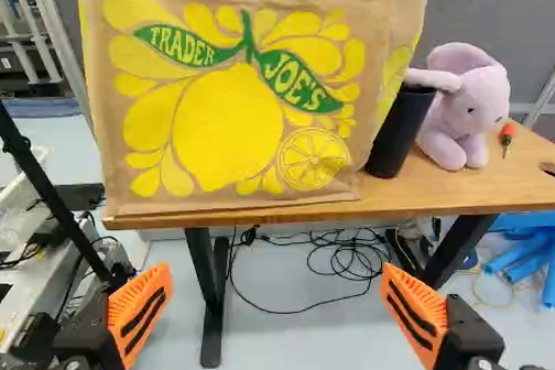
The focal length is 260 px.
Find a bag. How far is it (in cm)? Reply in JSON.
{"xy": [234, 107], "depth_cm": 41.7}
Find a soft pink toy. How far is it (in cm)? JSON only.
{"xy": [475, 101], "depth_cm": 49.4}
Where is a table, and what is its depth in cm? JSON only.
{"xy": [530, 188], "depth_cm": 52.5}
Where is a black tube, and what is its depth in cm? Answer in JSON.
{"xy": [400, 133], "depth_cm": 47.0}
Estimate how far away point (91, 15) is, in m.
0.302
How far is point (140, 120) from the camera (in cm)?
38.1
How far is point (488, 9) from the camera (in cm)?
84.6
